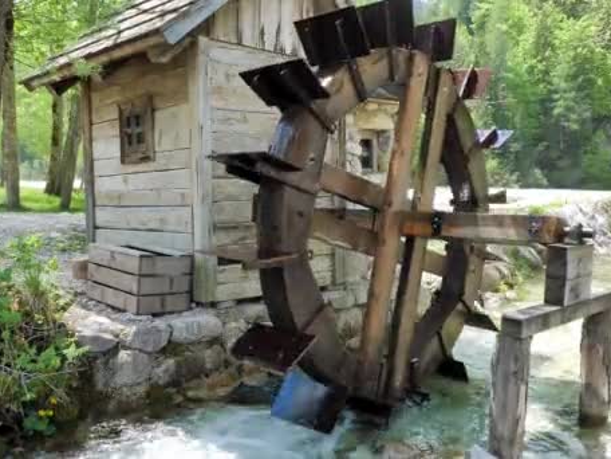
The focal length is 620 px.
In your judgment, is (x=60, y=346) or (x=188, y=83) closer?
(x=60, y=346)

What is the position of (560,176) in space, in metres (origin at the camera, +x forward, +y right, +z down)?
(30.90, 12.76, -2.65)

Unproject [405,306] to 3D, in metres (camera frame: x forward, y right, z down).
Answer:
(4.58, 0.74, 0.57)

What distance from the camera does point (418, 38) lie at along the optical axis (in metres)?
4.67

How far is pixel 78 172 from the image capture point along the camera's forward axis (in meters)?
34.7

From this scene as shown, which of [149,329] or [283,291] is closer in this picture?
[283,291]

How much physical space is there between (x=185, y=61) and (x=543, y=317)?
3.42 meters

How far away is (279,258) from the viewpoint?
363 cm

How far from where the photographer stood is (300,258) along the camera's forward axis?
3.81 metres

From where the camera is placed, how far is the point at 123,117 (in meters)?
6.01

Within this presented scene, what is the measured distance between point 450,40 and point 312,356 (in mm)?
2582

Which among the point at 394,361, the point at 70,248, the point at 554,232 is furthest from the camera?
the point at 70,248

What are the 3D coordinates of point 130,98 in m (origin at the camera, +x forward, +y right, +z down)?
(5.90, -1.66, -1.24)

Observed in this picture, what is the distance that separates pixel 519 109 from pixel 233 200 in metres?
31.1

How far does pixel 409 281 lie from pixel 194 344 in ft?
5.65

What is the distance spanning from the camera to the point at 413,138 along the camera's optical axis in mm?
4564

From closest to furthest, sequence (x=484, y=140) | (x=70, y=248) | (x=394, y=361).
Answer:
(x=394, y=361) < (x=484, y=140) < (x=70, y=248)

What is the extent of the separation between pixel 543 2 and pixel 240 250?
37.8 metres

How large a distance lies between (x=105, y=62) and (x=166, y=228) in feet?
5.39

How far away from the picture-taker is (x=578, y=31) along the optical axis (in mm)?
30997

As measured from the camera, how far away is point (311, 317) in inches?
156

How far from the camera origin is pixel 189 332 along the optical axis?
15.7 ft
